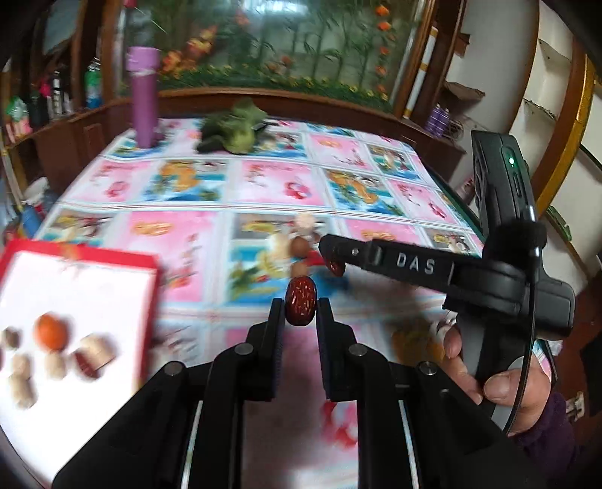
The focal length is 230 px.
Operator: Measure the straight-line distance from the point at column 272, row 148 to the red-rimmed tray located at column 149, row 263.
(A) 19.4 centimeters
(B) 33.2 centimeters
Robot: (B) 33.2 centimeters
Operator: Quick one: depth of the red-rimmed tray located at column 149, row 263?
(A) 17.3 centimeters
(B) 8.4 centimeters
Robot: (A) 17.3 centimeters
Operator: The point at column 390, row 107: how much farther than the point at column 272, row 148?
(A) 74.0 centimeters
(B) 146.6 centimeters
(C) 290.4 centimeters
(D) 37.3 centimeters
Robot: (A) 74.0 centimeters
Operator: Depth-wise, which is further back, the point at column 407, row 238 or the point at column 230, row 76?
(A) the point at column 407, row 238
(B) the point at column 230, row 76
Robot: (B) the point at column 230, row 76
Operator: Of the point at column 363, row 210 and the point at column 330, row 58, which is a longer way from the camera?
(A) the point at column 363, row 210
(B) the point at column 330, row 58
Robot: (B) the point at column 330, row 58
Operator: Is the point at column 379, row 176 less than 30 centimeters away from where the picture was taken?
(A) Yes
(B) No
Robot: (B) No
